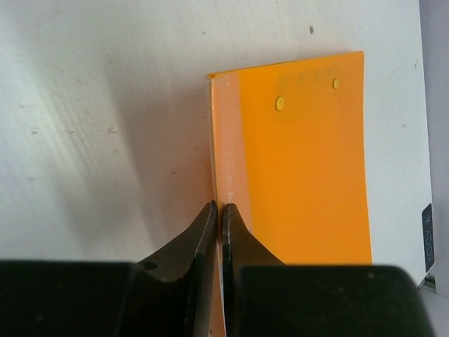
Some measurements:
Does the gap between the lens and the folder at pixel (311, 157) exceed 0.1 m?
yes

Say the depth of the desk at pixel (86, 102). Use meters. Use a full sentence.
In this image, the depth of the desk at pixel (86, 102) is roughly 0.171 m.

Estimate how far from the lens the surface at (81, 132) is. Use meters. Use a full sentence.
The z-distance from the camera to the surface at (81, 132) is 0.171 m.

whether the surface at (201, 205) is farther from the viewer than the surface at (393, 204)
no

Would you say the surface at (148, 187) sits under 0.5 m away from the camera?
yes

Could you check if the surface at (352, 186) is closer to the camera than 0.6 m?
yes

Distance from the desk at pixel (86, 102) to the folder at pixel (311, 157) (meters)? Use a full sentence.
The folder at pixel (311, 157) and the desk at pixel (86, 102) sit about 0.188 m from each other.

